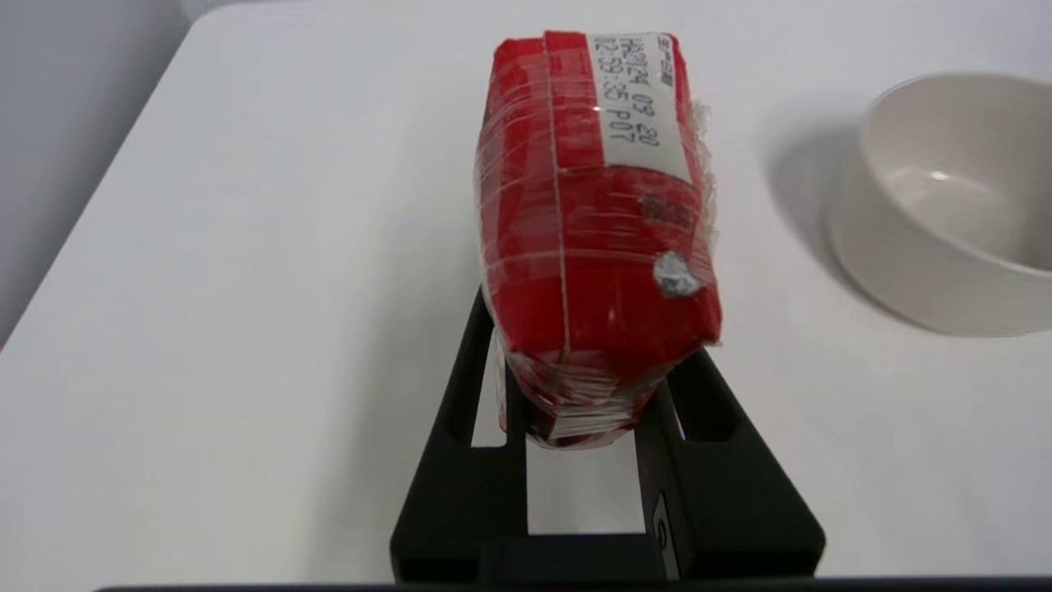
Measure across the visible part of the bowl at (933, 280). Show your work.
Actual size ≈ 11.6 cm
Edge pixels: (939, 75), (939, 331)
Size in the image = 331 - 75 = 256 px
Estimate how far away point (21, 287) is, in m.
0.279
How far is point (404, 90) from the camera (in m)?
0.342
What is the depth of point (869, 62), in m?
0.341
